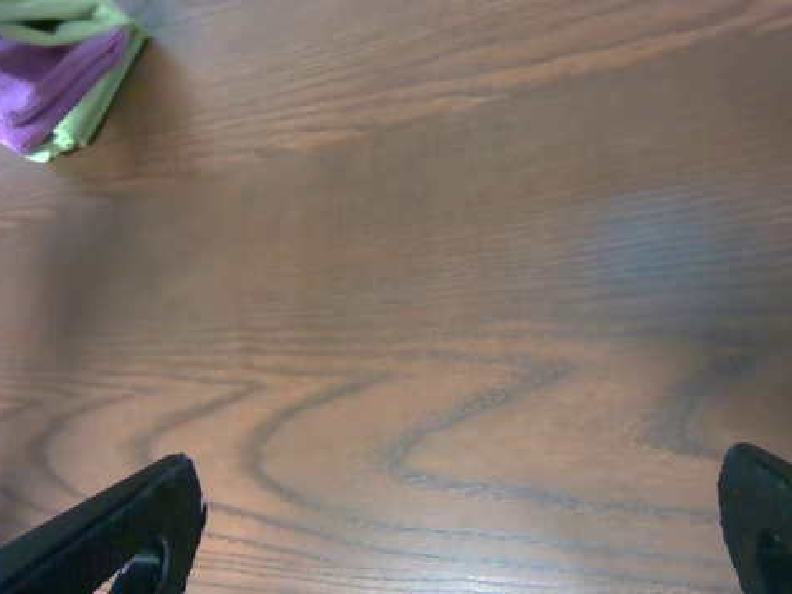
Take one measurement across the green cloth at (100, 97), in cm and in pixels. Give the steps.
Physical size ~ 15.1 cm
Endpoints: (49, 160), (141, 48)
Apparent size = sqrt((141 - 49)**2 + (160 - 48)**2) = 145 px
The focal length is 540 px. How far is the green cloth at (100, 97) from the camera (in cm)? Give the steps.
Distance from the camera = focal length * physical size / apparent size = 540 * 15.1 / 145 = 56.2 cm
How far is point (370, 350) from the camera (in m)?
0.314
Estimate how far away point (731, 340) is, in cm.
24.0
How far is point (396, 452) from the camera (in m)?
0.285
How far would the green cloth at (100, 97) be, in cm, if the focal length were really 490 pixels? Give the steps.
Distance from the camera = focal length * physical size / apparent size = 490 * 15.1 / 145 = 51.0 cm
